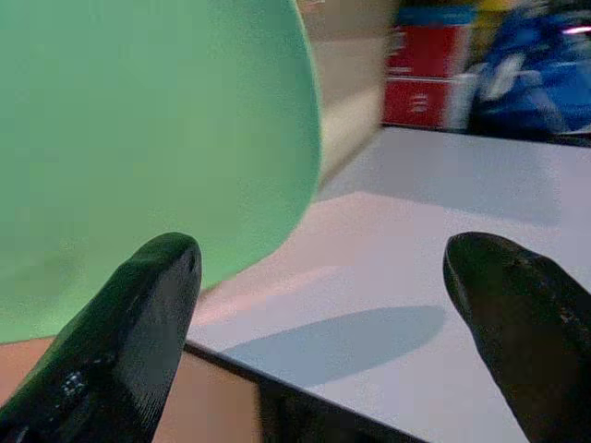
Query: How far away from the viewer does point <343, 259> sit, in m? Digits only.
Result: 0.386
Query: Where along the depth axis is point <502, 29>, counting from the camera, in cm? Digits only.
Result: 81.0
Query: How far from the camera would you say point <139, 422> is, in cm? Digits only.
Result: 6.6
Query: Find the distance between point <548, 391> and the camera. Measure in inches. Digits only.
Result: 2.6
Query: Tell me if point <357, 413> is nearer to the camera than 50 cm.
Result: Yep
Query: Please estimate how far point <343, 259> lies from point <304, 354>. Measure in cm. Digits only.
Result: 12.7
